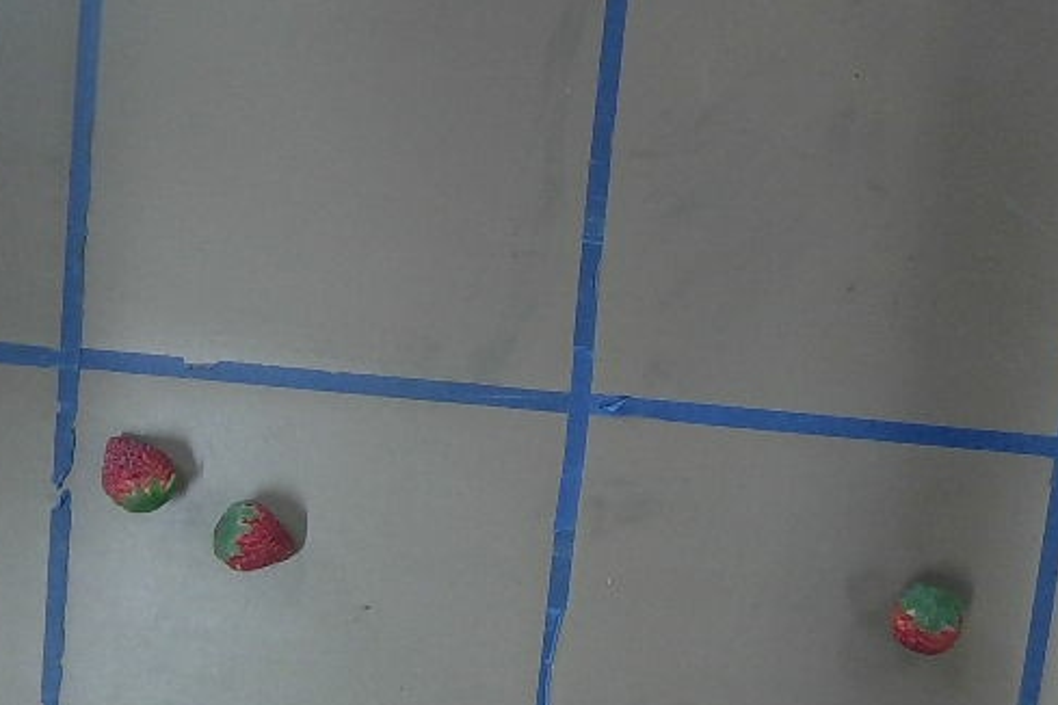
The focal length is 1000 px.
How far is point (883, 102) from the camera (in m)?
0.471
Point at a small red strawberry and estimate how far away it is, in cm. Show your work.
Position in the image: (927, 617)
Edge pixels: (918, 652), (937, 586)
Apparent size = √((937 − 918)² + (652 − 586)²) = 69 px
Actual size ≈ 3.3 cm
Distance = focal length × actual size / apparent size = 1000 × 3.3 / 69 = 47.8 cm
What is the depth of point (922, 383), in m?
0.485
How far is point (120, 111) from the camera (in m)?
0.469
